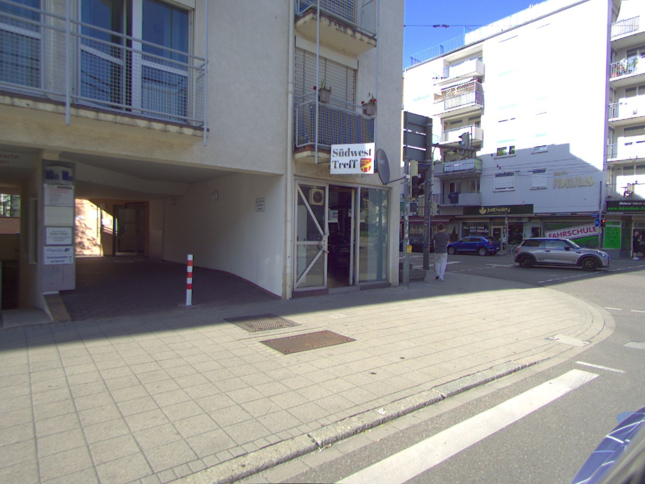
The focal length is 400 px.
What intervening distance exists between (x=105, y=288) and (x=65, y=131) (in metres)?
3.19

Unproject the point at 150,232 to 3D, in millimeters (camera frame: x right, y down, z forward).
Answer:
(-6696, -337, 15200)

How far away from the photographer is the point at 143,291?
7.85m

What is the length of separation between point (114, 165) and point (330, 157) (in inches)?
206

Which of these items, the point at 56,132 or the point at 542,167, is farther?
the point at 542,167

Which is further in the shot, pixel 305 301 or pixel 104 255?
pixel 104 255

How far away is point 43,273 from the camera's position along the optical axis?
6935 millimetres

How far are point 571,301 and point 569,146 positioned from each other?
25.9m

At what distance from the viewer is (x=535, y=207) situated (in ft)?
108

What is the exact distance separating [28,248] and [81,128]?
22.2 metres

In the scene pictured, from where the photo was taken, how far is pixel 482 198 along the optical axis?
118 feet

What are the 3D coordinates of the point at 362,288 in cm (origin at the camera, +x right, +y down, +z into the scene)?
(100, 113, 1022)

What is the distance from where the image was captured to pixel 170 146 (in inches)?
272

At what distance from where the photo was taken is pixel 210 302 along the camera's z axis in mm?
7716

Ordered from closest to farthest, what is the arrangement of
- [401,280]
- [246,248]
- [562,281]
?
[246,248]
[401,280]
[562,281]

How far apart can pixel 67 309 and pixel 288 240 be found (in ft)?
14.0

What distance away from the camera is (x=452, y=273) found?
15.5 meters

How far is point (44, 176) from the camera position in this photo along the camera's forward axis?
6901mm

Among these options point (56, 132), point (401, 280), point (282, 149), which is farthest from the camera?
point (401, 280)

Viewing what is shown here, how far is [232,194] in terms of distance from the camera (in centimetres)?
1029

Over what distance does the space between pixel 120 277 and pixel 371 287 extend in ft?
20.1

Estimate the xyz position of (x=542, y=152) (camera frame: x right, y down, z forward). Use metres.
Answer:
(17.15, -6.75, 32.42)

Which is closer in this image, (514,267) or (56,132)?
(56,132)
